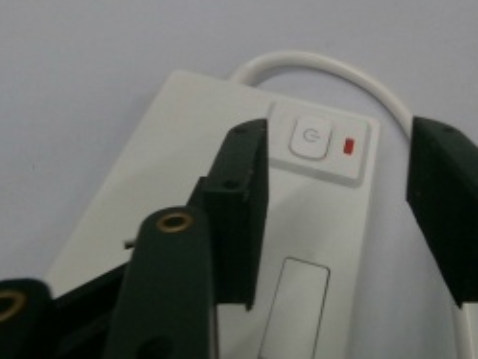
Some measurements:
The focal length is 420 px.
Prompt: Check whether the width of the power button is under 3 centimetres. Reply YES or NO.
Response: YES

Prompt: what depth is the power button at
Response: The depth is 15.1 centimetres.

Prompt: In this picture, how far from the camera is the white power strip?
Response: The camera is 11.2 centimetres from the white power strip.

